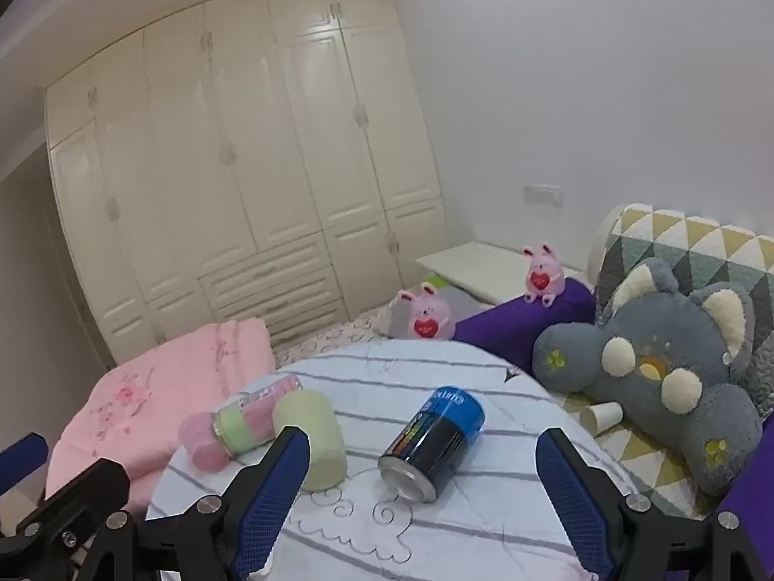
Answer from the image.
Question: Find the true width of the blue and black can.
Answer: 6.1 centimetres.

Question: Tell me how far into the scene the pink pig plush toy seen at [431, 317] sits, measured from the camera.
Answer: 80.9 centimetres.

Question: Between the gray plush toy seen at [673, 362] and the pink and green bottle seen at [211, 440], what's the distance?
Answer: 81.7 centimetres.

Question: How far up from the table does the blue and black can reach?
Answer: 5.9 centimetres.

